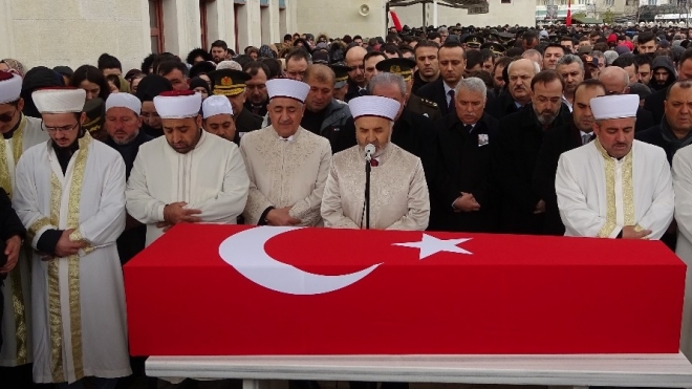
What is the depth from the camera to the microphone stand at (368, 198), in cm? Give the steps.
Edge pixels: (368, 160), (367, 229)
Real size across the line of sight ≈ 36.8 cm
Size in pixels = √((368 − 367)² + (229 − 160)²) = 69 px
Focal length ≈ 700 px
Distance = focal length × real size / size in pixels = 700 × 36.8 / 69 = 373.3 cm
